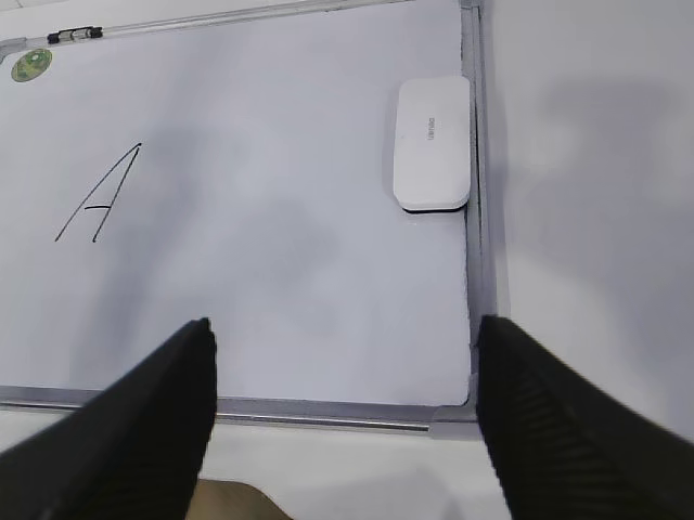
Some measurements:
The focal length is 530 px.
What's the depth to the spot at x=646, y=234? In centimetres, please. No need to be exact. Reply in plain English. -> The spot at x=646, y=234 is at a depth of 40 cm.
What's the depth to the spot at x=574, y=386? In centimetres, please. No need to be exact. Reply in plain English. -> The spot at x=574, y=386 is at a depth of 9 cm.
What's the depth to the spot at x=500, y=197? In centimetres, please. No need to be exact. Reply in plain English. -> The spot at x=500, y=197 is at a depth of 44 cm.
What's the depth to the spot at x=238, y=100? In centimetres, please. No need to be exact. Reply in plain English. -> The spot at x=238, y=100 is at a depth of 55 cm.
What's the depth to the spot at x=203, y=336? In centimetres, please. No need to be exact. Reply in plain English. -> The spot at x=203, y=336 is at a depth of 11 cm.
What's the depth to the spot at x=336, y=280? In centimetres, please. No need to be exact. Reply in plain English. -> The spot at x=336, y=280 is at a depth of 43 cm.
